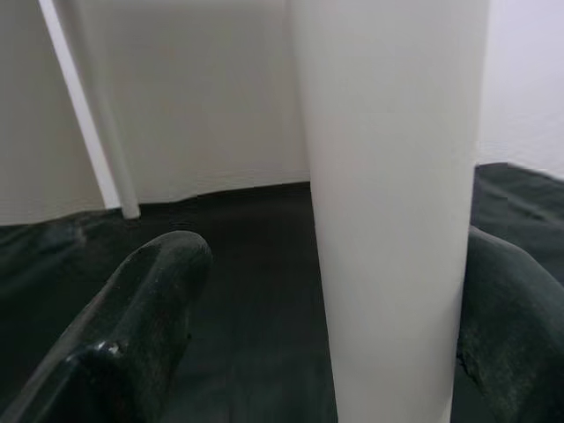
How distant is the surface at (206, 275) from the surface at (366, 119)?
=> 5.5 cm
How far into the scene is the surface at (366, 119), counting from the camera?
=> 6.3 cm
I need to know if the surface at (471, 313) is closer than 3 cm to the camera.
=> No
How far is the surface at (417, 235) from where the picture was taken?
=> 6.8 cm
How far into the scene is the surface at (206, 275), counting from the camera?
=> 9.1 cm
Depth to the surface at (401, 374), please.
=> 7.8 cm
Which lies at the greater depth: the surface at (426, 322) or the surface at (278, 363)?
=> The surface at (278, 363)
Checking: how far is the surface at (426, 322) from the surface at (278, 363)?
=> 15.9 cm
